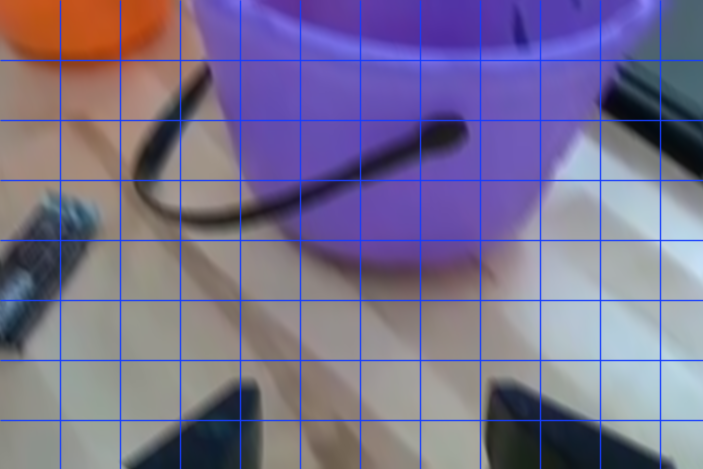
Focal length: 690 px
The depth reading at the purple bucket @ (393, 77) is 19.9 centimeters.
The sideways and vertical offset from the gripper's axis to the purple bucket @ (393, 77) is 0.9 centimeters to the right and 4.7 centimeters up.
